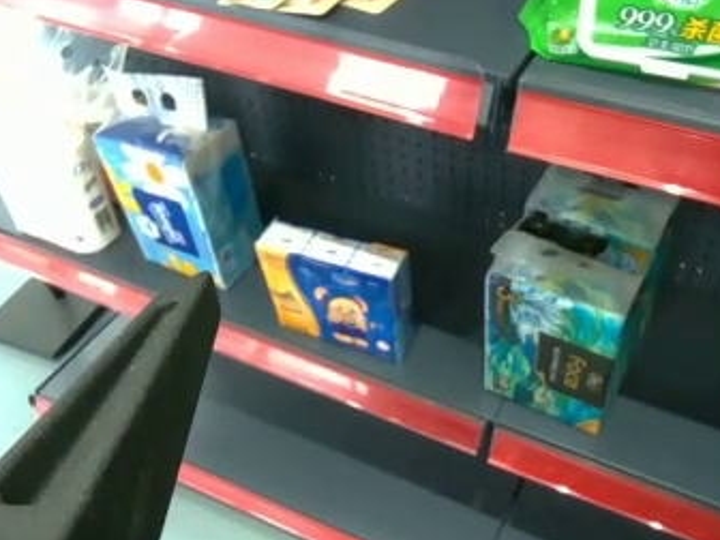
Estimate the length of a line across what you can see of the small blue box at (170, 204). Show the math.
Actual size ~ 15.3 cm
Edge pixels: (127, 216), (248, 183)
Size in pixels = sqrt((248 - 127)**2 + (216 - 183)**2) = 125 px
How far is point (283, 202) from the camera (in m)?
0.95
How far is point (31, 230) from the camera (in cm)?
93.4
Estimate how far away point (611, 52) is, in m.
0.44
